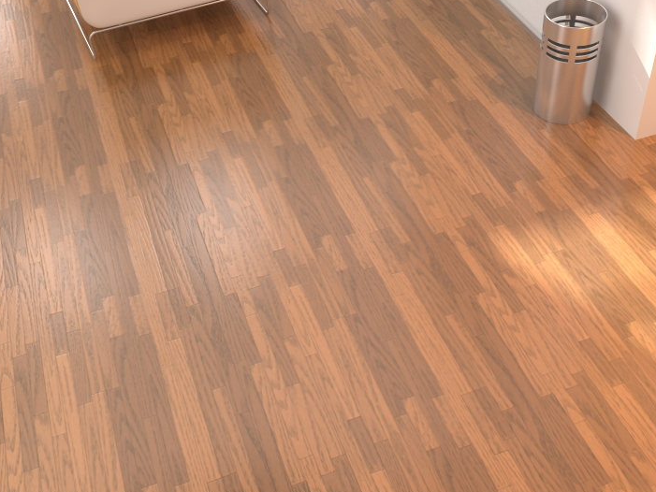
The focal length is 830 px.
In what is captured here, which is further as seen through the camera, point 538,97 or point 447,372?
point 538,97

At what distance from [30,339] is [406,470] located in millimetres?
1350

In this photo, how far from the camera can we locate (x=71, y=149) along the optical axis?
142 inches

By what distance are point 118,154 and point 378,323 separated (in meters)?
1.45

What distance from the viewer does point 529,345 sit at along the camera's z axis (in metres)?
2.65

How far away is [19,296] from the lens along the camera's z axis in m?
2.98

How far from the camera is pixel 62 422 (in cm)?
258

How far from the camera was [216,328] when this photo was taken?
2806mm

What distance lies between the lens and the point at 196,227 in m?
3.18

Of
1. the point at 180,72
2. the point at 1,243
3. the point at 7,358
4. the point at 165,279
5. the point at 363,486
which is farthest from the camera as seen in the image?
the point at 180,72

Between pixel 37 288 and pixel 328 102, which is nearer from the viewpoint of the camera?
pixel 37 288

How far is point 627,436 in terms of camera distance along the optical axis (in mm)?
2375

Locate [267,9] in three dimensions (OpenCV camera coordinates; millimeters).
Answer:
(-312, -1225, 4380)

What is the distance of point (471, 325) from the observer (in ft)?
8.95

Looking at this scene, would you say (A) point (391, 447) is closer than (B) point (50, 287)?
Yes

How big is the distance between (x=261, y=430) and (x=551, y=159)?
5.44 feet

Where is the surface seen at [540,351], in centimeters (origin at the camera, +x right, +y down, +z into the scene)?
(68, 34, 263)

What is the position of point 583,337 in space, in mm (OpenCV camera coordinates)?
(834, 298, 2657)

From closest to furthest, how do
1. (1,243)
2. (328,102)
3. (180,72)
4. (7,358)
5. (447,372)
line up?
(447,372) → (7,358) → (1,243) → (328,102) → (180,72)

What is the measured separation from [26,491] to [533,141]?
230 cm

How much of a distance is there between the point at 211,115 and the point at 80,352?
135 centimetres

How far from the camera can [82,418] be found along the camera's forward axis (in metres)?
2.58

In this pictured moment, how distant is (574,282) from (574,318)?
6.5 inches
